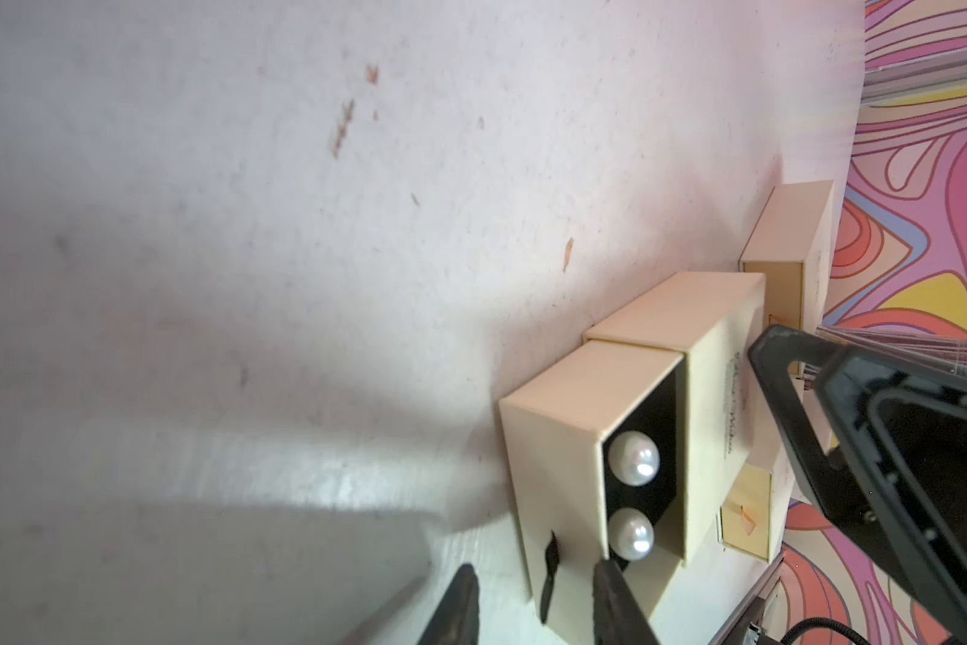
The box at (788, 246): offset from the fingertips, in the hand frame? A rough figure will do. Answer: Right: 0.16 m; up: 0.03 m; forward: 0.19 m.
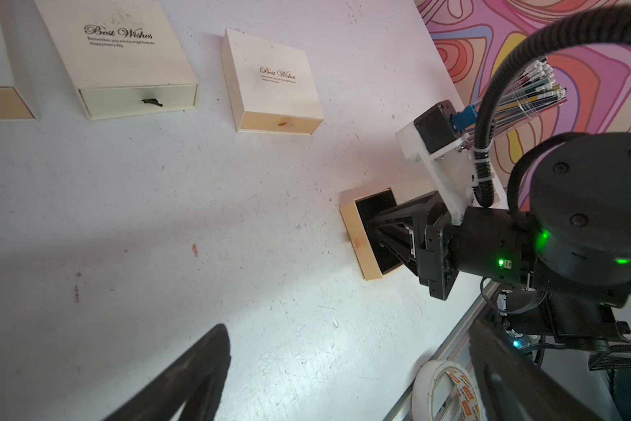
The box at (271, 89): offset from the fingertips, in the hand frame? A rough figure will do. Answer: Left: 0.08 m; up: 0.07 m; forward: 0.21 m.
